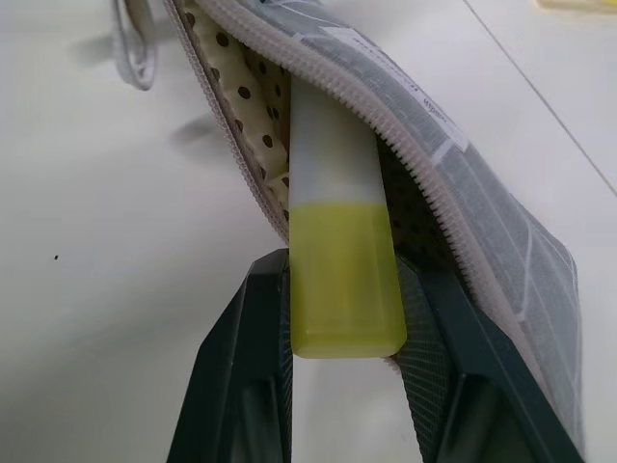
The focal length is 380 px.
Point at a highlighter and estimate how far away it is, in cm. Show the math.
Pixel: (337, 241)
Edges: (290, 218), (389, 216)
Apparent size = √((389 − 290)² + (218 − 216)²) = 99 px
Real size ≈ 2.4 cm
Distance from the camera = focal length × real size ÷ apparent size = 380 × 2.4 ÷ 99 = 9.2 cm
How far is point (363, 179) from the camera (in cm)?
9.5
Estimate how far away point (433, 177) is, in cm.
7.7
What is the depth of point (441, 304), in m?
0.071
